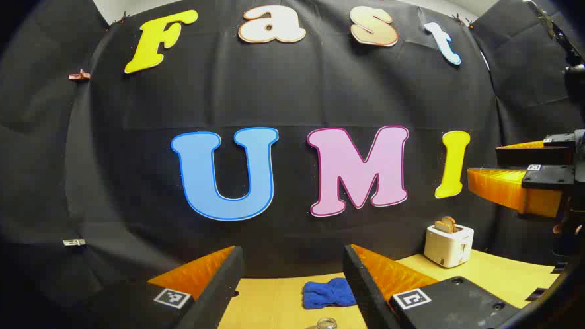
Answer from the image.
What's the distance to the surface at x=295, y=105 from the camera position (centimetres)? 62.2
Depth-wise, the surface at x=367, y=233 or the surface at x=196, y=156: which comes first? surface at x=196, y=156
Does the surface at x=425, y=271 fall at a range of less than 40 centimeters from the camera? Yes or no? no
What's the camera depth reading for the surface at x=328, y=144 (centimetres)? 63.3
If I'm looking through this camera, how far away is the surface at x=252, y=114 (centimetres)? 60.9
